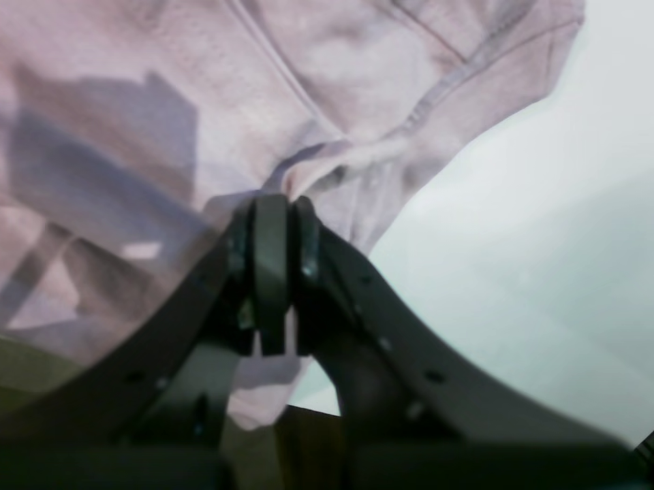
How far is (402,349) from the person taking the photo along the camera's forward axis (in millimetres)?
65

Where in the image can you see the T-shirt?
[347, 156]

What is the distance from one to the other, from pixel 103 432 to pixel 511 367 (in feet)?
0.81

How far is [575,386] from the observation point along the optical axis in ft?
0.90

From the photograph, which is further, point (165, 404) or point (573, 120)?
point (573, 120)

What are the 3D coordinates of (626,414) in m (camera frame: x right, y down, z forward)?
(0.249, 0.141, 0.320)

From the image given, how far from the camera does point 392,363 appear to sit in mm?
62

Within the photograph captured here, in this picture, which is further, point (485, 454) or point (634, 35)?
point (634, 35)

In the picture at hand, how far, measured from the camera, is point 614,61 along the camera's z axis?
0.16 meters

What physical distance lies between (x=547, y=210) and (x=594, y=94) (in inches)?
2.08

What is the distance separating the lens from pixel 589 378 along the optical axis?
27.3 centimetres

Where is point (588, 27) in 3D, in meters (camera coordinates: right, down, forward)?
(0.101, -0.084, 0.148)

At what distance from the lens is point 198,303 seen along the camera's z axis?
0.07m

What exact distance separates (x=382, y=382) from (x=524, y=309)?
0.18 metres

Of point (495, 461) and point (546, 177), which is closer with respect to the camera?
point (495, 461)

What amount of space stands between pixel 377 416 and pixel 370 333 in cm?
1.6

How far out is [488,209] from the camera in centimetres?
17.8

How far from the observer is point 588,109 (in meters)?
0.17
